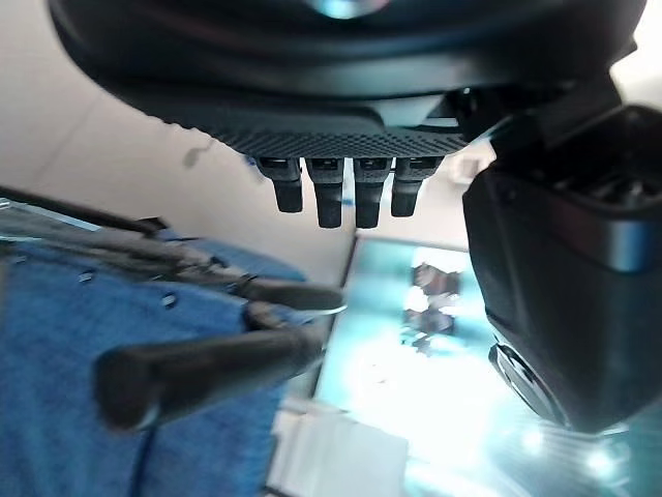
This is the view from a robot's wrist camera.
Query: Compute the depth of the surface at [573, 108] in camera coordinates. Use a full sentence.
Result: In camera coordinates, the surface at [573, 108] has a depth of 5.0 cm.
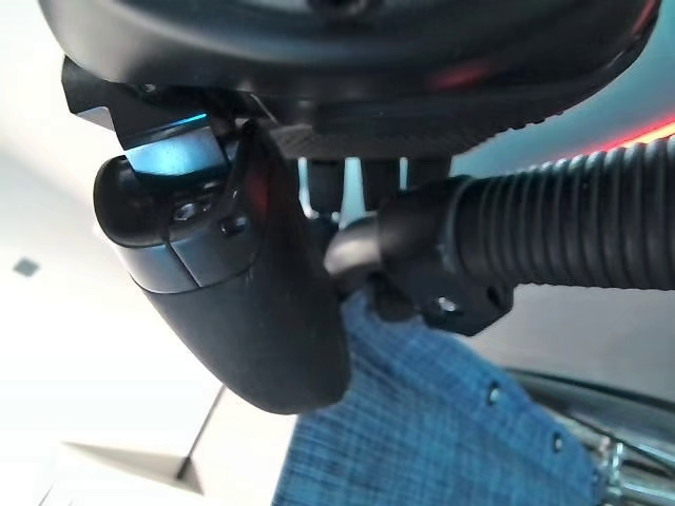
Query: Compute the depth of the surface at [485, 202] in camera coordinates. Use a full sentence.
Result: In camera coordinates, the surface at [485, 202] has a depth of 6.6 cm.
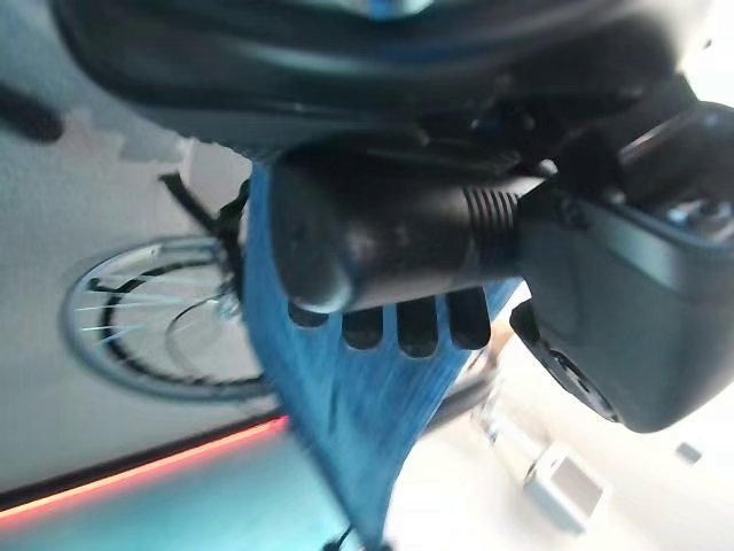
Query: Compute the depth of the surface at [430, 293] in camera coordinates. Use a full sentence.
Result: In camera coordinates, the surface at [430, 293] has a depth of 8.4 cm.
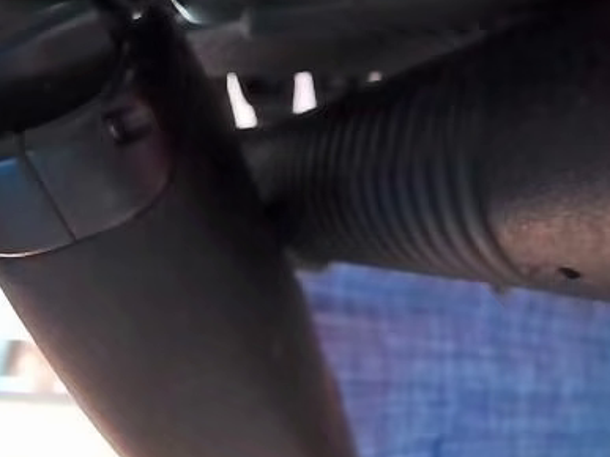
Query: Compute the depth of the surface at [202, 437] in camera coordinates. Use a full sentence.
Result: In camera coordinates, the surface at [202, 437] has a depth of 7.2 cm.
